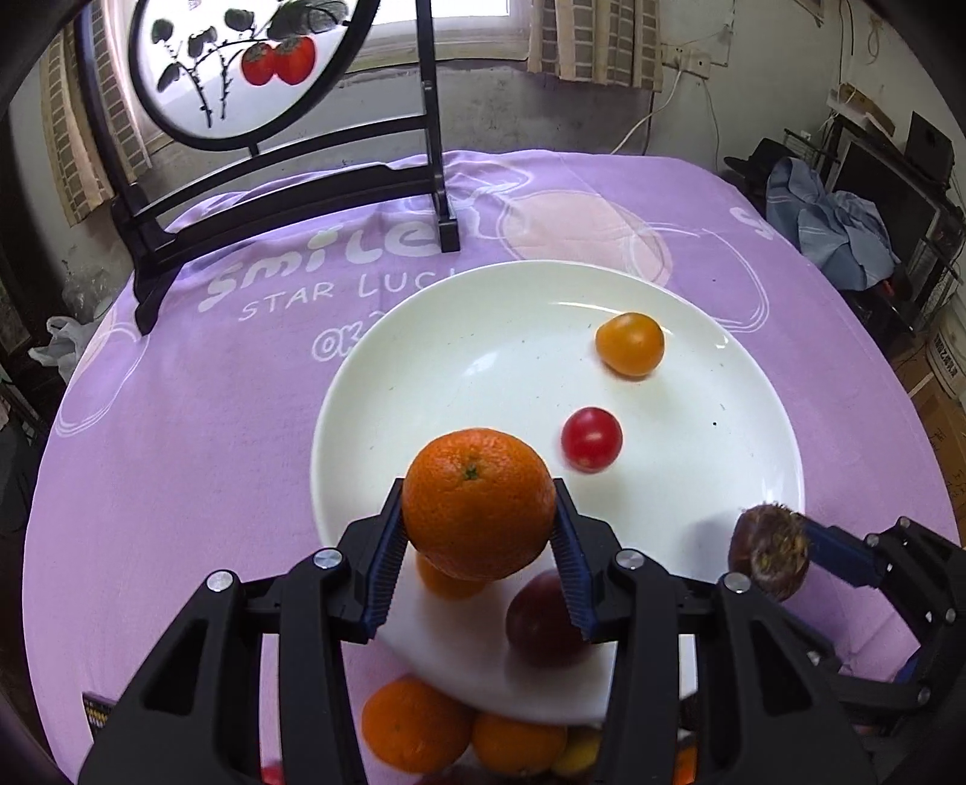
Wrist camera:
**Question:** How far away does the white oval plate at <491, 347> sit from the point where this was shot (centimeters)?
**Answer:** 22.5 cm.

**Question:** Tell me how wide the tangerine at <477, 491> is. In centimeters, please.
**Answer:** 4.2 cm.

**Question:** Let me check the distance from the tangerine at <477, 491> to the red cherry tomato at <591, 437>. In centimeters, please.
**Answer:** 9.1 cm.

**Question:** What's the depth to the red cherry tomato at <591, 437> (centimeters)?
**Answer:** 16.4 cm.

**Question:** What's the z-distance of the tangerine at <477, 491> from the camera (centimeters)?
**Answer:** 9.0 cm.

